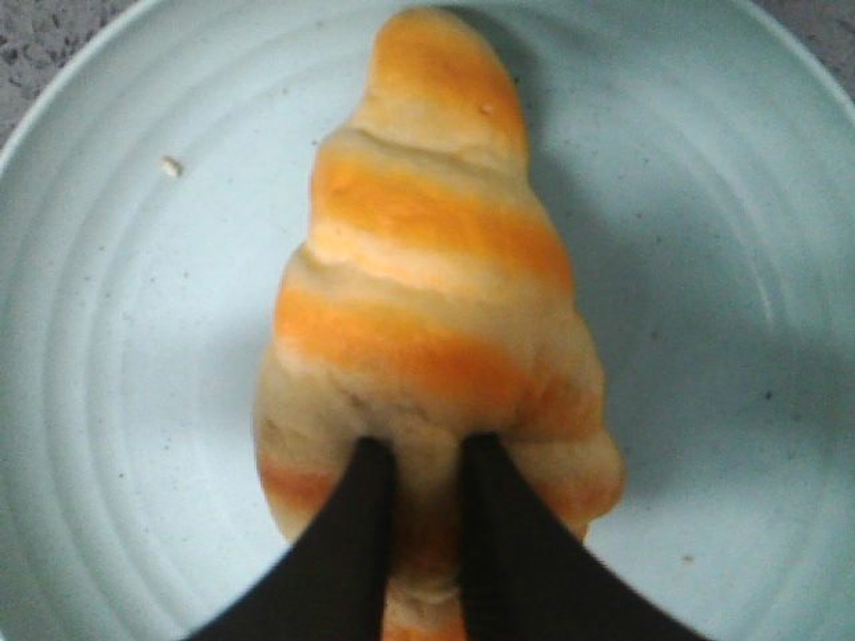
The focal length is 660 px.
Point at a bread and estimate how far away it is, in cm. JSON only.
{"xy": [429, 327], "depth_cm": 10.6}
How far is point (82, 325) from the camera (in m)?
0.148
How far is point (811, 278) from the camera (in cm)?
14.4
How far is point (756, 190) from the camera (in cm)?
14.3
